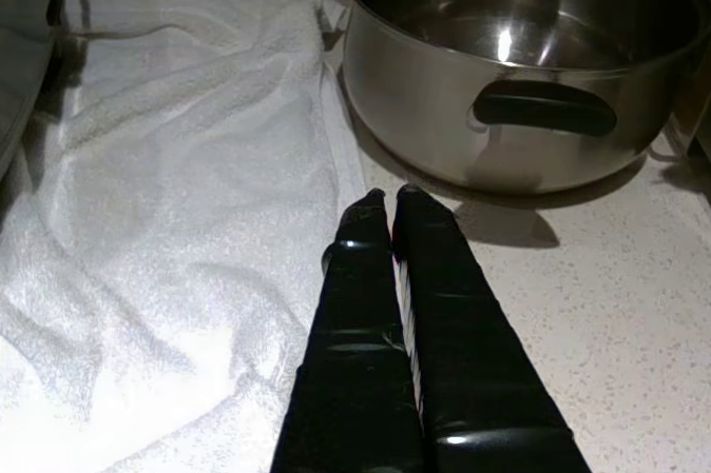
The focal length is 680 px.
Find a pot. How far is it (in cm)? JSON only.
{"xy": [526, 35], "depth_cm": 56.7}
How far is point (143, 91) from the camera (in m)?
0.52
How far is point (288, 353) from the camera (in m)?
0.36
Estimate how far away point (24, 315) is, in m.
0.37
